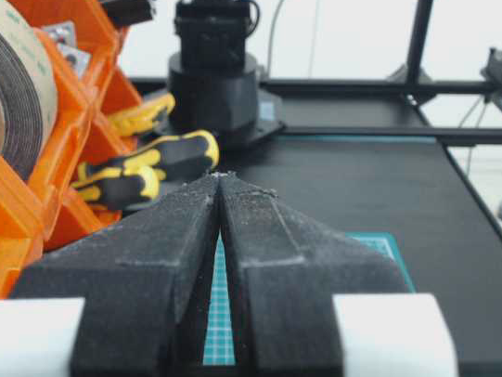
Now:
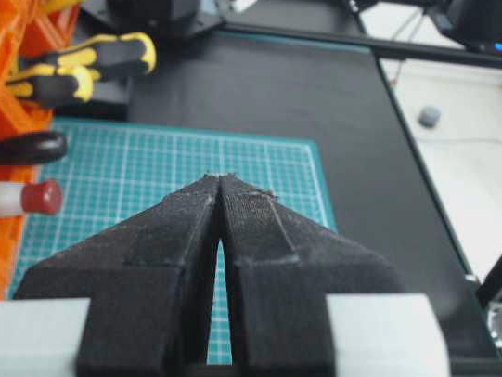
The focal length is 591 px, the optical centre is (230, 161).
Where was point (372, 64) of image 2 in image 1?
[440, 152]
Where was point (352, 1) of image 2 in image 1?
[410, 96]
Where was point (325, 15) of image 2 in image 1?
[384, 112]
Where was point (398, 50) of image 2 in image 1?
[466, 136]
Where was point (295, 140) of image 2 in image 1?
[370, 234]
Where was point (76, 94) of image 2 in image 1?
[143, 192]
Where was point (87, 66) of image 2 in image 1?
[152, 166]
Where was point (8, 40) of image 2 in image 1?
[74, 135]
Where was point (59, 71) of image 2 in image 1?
[126, 172]
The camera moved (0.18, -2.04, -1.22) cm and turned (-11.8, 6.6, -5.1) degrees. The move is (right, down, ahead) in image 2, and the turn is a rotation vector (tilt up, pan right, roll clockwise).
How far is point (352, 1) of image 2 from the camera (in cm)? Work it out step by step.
Same point in image 1: (410, 96)
Lens distortion: small
With the camera's turn undone = (410, 96) rotated by (11.8, -6.6, 5.1) degrees = (354, -14)
Shift in y = -14 - 1 = -15 px
Pixels from centre = -14 - 161 = -175 px
Depth = (focal length * move down - pixels from centre * move ahead) / shift = (591 * (-2.04) - (-175) * (-1.22)) / (-15) = (-1205.64 - 213.5) / (-15) = -1419.14 / (-15) = 94.6 cm
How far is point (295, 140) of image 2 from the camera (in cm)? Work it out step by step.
Same point in image 1: (370, 234)
Lens distortion: small
With the camera's turn undone = (370, 234) rotated by (11.8, -6.6, 5.1) degrees = (298, 120)
Shift in y = 120 - 140 = -20 px
Pixels from centre = 120 - 161 = -41 px
Depth = (focal length * move down - pixels from centre * move ahead) / shift = (591 * (-2.04) - (-41) * (-1.22)) / (-20) = (-1205.64 - 50.02) / (-20) = -1255.66 / (-20) = 62.8 cm
